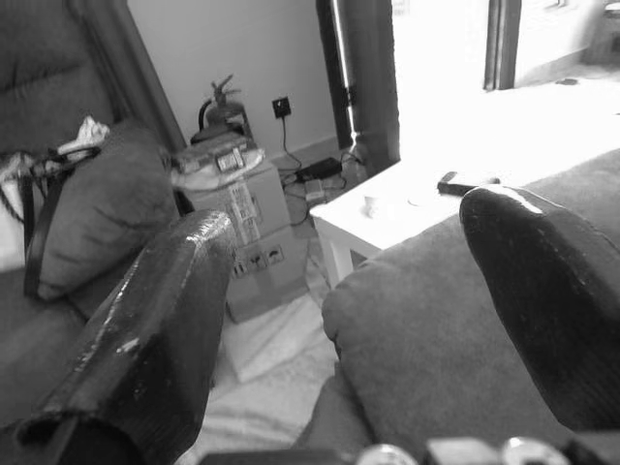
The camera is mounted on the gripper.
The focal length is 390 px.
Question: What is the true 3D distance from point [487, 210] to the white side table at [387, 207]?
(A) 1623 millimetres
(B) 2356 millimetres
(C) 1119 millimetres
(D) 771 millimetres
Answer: (D) 771 millimetres

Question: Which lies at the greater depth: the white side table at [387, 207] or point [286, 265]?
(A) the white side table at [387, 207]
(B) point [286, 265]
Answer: (B) point [286, 265]

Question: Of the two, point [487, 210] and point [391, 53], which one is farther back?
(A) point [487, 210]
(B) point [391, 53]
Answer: (B) point [391, 53]

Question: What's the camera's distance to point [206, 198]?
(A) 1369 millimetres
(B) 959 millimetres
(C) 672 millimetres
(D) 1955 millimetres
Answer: (B) 959 millimetres

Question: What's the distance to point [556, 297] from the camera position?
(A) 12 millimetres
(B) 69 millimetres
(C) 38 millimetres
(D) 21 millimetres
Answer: (B) 69 millimetres

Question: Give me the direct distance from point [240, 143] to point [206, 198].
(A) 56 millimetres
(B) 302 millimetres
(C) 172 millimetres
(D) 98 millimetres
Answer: (C) 172 millimetres

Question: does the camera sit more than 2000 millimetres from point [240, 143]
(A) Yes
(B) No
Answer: (B) No

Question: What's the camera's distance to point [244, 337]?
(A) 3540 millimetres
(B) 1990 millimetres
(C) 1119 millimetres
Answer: (C) 1119 millimetres

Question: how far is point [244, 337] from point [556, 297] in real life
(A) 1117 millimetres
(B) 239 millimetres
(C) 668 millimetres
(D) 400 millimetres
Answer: (A) 1117 millimetres

